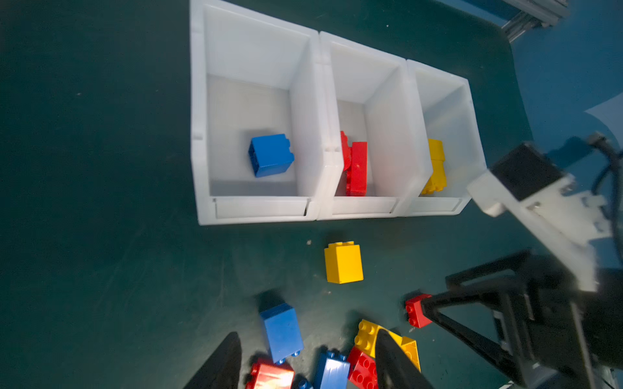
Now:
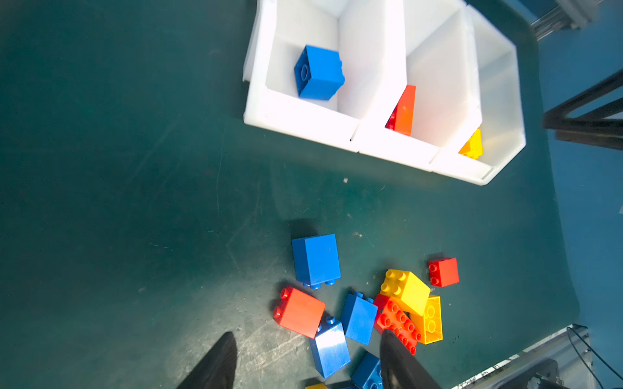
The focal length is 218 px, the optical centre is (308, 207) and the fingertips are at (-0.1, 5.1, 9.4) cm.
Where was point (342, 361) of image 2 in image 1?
out of view
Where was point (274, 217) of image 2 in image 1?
[241, 295]
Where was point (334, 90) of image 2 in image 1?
[287, 166]
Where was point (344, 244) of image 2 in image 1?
[313, 305]
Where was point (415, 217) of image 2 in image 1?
[386, 261]
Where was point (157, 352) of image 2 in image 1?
out of view
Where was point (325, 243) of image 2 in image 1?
[283, 320]
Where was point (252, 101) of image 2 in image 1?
[201, 211]
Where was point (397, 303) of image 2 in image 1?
[368, 357]
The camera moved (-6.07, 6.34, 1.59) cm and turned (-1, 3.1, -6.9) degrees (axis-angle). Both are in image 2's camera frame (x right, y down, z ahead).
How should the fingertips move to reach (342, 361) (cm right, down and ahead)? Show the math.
Match in image 1: out of view, so can't triangulate
Estimated depth: about 21.2 cm
Right of the camera: about 3.3 cm
Down from the camera: about 14.0 cm
Offset = (right, down, depth) - fingertips = (3.3, 14.0, 21.2) - (-0.1, 5.1, 9.4) = (3.4, 8.9, 11.8) cm
If I closed now, would that point be between the fingertips? no
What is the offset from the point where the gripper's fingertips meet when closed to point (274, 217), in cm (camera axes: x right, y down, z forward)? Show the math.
Match in image 1: (241, 295)
Lens distortion: small, but non-square pixels can throw off triangulation
Estimated depth: about 21.0 cm
Right of the camera = (x - centre x) * depth / focal length = (274 - 308) * 21.0 / 218 = -3.3 cm
Down from the camera = (y - centre y) * depth / focal length = (217 - 207) * 21.0 / 218 = 1.0 cm
Offset = (right, down, depth) - fingertips = (-3.3, 1.0, 21.0) - (-0.1, 5.1, 9.4) = (-3.2, -4.1, 11.6) cm
If I closed now, would that point be between the fingertips? no
